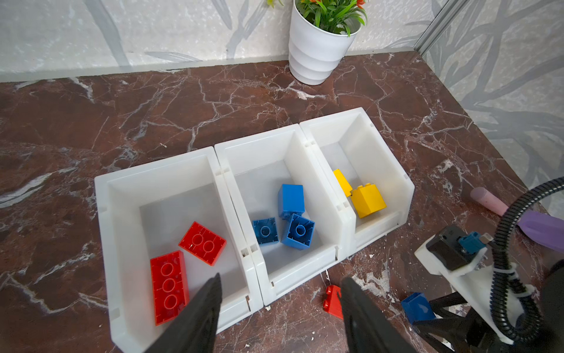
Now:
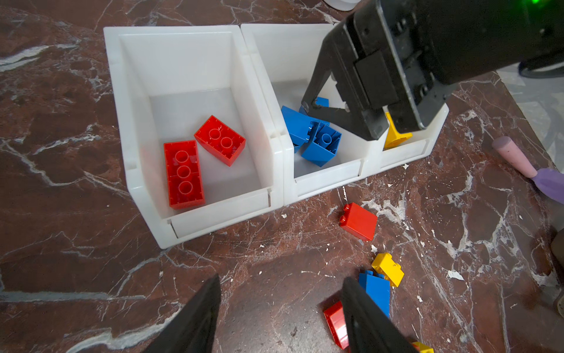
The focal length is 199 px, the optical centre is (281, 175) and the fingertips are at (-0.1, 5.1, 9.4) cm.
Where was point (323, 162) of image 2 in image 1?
[301, 248]
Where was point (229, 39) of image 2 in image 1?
[204, 160]
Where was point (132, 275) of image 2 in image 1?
out of view
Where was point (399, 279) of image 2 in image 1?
out of view
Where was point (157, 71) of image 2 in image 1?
[143, 192]
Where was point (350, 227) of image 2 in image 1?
[332, 313]
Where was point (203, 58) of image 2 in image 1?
[184, 174]
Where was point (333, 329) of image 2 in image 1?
out of view
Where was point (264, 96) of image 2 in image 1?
[236, 213]
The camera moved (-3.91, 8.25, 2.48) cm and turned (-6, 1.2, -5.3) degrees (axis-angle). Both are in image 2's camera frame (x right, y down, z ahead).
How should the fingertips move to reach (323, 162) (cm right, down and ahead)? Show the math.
Same point in image 1: (301, 248)
Lens distortion: small, but non-square pixels can throw off triangulation
Depth ≈ 25.4 cm
Right of the camera = (x - centre x) · depth / focal length = (323 - 281) · 25.4 / 199 = 5.4 cm
Down from the camera = (y - centre y) · depth / focal length = (162 - 175) · 25.4 / 199 = -1.7 cm
From the fingertips = (right, down, depth) - fingertips = (5.4, -1.7, 25.4) - (-0.1, 5.1, 9.4) = (5.5, -6.8, 16.0) cm
Between the fingers? no
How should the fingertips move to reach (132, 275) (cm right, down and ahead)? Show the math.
Same point in image 1: out of view, so can't triangulate
Depth ≈ 18.8 cm
Right of the camera ≈ -14.1 cm
Down from the camera ≈ 8.8 cm
From the fingertips = (right, down, depth) - fingertips = (-14.1, 8.8, 18.8) - (-0.1, 5.1, 9.4) = (-14.0, 3.7, 9.4) cm
Between the fingers? no
